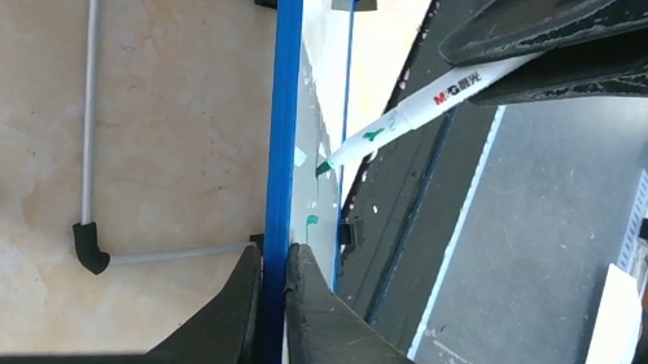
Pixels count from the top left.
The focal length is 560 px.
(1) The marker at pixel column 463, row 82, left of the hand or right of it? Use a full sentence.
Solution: Relative to the end effector, the marker at pixel column 463, row 82 falls on the right.
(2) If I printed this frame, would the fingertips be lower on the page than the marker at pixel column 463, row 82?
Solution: Yes.
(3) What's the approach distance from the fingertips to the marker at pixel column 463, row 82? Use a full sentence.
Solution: Only counting the approach direction, the marker at pixel column 463, row 82 is forward of the fingertip plane by 5.3 cm.
